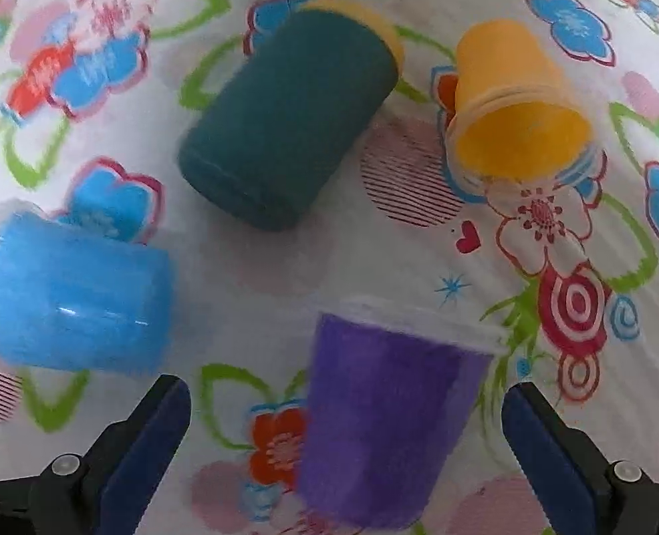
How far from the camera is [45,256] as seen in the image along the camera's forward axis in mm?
126

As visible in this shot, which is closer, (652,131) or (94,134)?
(94,134)

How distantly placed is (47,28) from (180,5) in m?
0.121

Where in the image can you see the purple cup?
(393, 415)

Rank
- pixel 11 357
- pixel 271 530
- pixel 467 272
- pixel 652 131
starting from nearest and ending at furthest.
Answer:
1. pixel 11 357
2. pixel 271 530
3. pixel 467 272
4. pixel 652 131

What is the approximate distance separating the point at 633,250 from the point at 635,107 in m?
0.124

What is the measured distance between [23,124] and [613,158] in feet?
1.301

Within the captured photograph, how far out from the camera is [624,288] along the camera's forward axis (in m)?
0.196

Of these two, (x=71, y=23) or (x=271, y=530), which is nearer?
(x=271, y=530)

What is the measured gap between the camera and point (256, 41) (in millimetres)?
225

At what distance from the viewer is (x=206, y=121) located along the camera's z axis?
15.8 centimetres

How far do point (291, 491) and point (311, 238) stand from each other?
0.120 m

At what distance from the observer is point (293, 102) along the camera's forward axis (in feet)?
0.512

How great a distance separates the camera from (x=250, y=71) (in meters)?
0.162

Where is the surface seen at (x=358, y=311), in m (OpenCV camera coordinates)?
(0.013, 0.020, 0.188)

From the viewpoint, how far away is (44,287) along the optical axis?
4.87 inches

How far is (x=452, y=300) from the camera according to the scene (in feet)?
0.628

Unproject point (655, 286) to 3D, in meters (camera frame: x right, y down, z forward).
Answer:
(0.204, 0.013, 0.198)
